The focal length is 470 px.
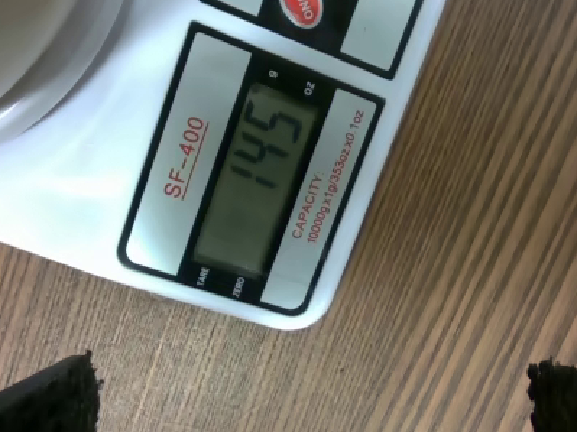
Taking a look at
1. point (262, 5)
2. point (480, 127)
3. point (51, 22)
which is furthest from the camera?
point (480, 127)

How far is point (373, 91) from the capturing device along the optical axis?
0.129 m

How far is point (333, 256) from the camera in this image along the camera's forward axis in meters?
0.136

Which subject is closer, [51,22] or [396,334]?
[51,22]

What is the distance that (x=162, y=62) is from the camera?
0.409 feet

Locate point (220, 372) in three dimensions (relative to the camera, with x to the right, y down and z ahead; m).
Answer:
(-0.022, 0.052, 0.159)

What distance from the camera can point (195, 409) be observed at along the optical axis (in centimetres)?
16.1

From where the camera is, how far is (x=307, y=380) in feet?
0.520

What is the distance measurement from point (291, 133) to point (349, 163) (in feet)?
0.060

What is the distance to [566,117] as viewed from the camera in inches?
5.65

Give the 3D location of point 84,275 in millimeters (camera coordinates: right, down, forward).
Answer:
(-65, 19, 157)

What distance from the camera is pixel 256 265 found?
135 mm

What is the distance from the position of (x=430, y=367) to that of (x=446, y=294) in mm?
26

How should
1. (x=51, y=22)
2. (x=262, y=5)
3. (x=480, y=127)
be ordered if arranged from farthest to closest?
(x=480, y=127), (x=262, y=5), (x=51, y=22)

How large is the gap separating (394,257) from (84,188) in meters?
0.094

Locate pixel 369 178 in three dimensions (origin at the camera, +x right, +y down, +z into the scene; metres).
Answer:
(0.023, -0.011, 0.134)

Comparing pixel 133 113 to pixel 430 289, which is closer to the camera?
pixel 133 113

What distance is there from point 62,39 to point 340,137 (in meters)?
0.072

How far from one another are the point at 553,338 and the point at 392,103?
0.325 feet

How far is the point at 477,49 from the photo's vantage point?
0.142 m

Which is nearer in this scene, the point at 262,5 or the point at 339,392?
the point at 262,5

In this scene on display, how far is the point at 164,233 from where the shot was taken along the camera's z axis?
0.132 metres

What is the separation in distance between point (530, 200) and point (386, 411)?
0.086 meters
